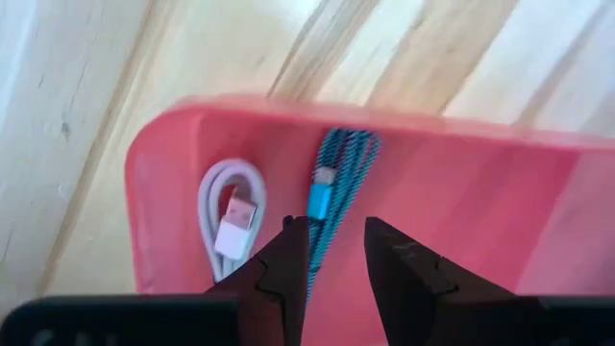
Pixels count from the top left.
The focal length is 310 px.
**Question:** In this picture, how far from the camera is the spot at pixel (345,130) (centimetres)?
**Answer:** 15

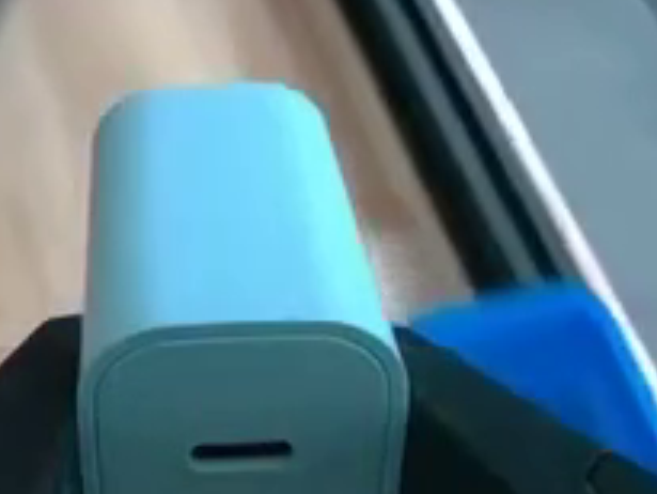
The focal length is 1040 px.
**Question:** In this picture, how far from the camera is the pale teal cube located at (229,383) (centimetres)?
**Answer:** 8

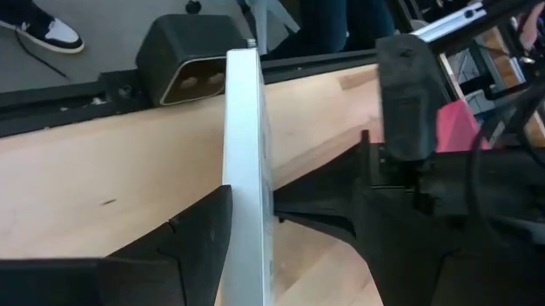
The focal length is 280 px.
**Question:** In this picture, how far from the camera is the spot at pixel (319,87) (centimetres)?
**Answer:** 27

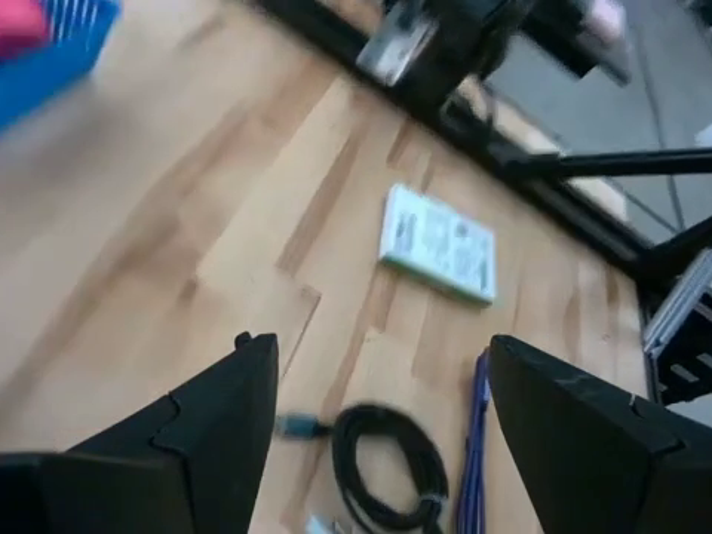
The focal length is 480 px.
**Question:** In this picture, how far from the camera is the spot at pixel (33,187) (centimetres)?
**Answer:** 30

